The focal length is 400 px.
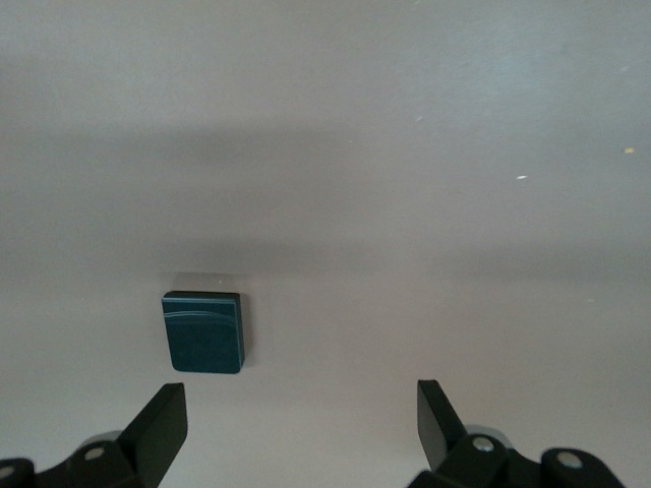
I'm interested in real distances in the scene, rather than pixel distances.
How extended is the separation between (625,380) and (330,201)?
339mm

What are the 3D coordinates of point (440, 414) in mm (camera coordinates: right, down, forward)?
(35, 53, 122)

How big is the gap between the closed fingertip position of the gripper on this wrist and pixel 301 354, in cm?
23.7

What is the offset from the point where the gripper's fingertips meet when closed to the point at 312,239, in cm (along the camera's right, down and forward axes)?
(-0.3, -6.5, 19.0)

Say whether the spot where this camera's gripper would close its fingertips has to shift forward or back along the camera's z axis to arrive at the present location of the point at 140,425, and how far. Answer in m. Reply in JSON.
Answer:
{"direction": "back", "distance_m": 0.046}

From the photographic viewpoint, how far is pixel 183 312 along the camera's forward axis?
0.365 metres

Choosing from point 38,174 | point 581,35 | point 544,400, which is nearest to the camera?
point 581,35

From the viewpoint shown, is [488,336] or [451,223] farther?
[488,336]

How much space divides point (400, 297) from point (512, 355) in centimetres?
12.7

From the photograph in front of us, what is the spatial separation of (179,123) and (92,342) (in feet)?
0.808

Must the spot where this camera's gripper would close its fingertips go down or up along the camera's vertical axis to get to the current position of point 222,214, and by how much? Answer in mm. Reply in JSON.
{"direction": "up", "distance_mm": 88}

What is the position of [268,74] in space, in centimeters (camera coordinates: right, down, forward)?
(-4.8, -13.6, 31.1)

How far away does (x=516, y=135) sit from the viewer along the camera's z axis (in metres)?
0.314

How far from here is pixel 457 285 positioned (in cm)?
36.0

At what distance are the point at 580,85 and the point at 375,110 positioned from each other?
6.17 inches

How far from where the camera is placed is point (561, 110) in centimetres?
30.6

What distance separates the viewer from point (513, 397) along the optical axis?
0.397 meters

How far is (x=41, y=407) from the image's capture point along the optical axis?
1.434 ft

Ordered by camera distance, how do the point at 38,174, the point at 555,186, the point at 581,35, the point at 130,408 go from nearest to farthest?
1. the point at 581,35
2. the point at 555,186
3. the point at 38,174
4. the point at 130,408

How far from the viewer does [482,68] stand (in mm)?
300

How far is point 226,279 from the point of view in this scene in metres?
0.372

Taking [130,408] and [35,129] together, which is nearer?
[35,129]

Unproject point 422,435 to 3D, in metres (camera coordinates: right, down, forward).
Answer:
(0.034, 0.068, 0.139)

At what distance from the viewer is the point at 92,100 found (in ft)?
1.068

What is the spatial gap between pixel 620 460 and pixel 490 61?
429 millimetres

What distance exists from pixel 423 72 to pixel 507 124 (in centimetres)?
7.9

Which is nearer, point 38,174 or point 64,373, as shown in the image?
point 38,174
